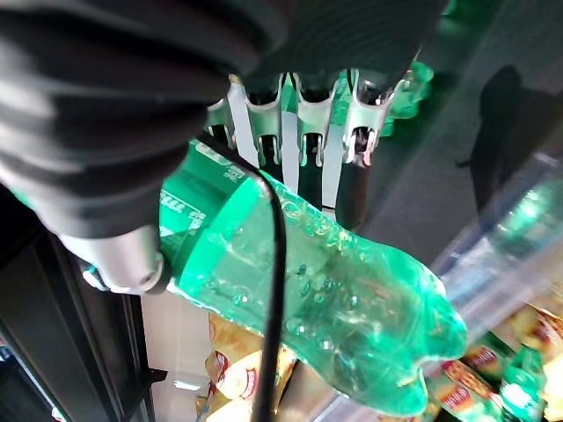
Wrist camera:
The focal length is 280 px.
Can you tell how far pixel (x=352, y=199) is from the camera?

Relative to the camera, pixel (x=352, y=199) sits at a depth of 15.8 centimetres.

Taking depth into account, what's the distance between pixel (x=352, y=199) and pixel (x=131, y=221)?

The estimated distance from pixel (x=131, y=221) to pixel (x=352, y=199) is 12.3 centimetres.

Which is nearest the camera out of pixel (x=131, y=221) and pixel (x=488, y=68)?

Comparing pixel (x=131, y=221) with pixel (x=488, y=68), the nearer to the camera is pixel (x=131, y=221).

Taking pixel (x=118, y=160) as the closer one, how much farther is pixel (x=546, y=27)?

Relative to pixel (x=118, y=160), pixel (x=546, y=27) is further back by 12.4 centimetres.

How much distance separates the camera from pixel (x=485, y=280)?

The distance from the camera to pixel (x=485, y=280) comes out to 18.4 centimetres.

How far does the camera sit from pixel (x=223, y=140)?

The camera depth at pixel (x=223, y=140) is 14.8 centimetres.

